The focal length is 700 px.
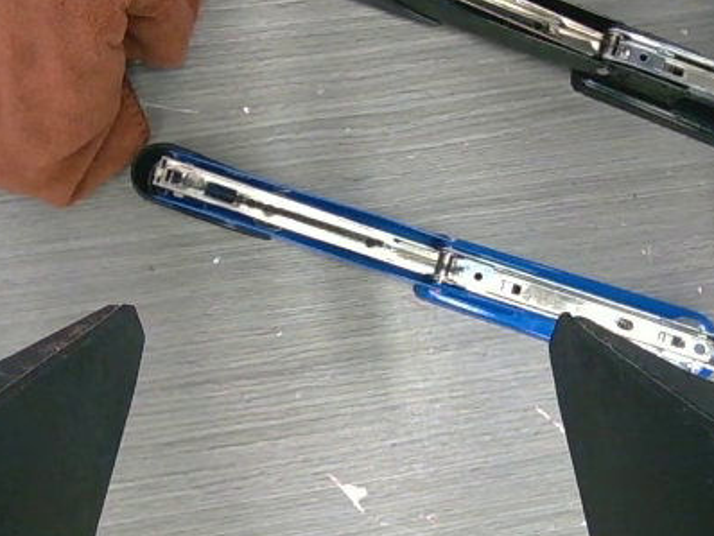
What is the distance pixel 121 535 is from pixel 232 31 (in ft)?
0.791

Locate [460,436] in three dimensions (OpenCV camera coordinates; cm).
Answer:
(4.9, 8.0, 33.9)

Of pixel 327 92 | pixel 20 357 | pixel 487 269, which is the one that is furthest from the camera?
pixel 327 92

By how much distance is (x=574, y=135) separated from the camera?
13.64 inches

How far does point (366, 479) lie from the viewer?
335 mm

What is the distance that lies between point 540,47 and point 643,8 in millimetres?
68

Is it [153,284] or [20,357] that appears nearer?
[20,357]

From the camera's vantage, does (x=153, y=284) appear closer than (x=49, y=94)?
No

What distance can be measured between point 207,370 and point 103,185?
9.9 centimetres

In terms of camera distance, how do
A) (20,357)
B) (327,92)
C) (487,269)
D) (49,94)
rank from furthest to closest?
1. (327,92)
2. (487,269)
3. (49,94)
4. (20,357)

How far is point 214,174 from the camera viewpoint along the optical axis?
0.315 meters

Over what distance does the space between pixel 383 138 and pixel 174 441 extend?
0.173 metres

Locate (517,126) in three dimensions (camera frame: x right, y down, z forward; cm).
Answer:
(7.9, -7.0, 34.4)

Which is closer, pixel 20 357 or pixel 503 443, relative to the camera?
pixel 20 357

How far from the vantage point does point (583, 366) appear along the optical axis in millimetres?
131

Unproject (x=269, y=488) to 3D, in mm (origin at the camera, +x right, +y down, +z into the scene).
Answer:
(-41, 103, 331)

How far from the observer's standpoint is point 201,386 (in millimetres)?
329

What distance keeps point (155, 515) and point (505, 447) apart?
167 mm

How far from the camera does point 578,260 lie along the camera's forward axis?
0.346 metres

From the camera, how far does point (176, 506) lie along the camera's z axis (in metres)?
0.327

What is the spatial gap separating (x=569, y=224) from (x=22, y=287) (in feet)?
0.857

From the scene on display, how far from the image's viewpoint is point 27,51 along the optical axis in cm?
25.5

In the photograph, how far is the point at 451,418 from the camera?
1.111 feet
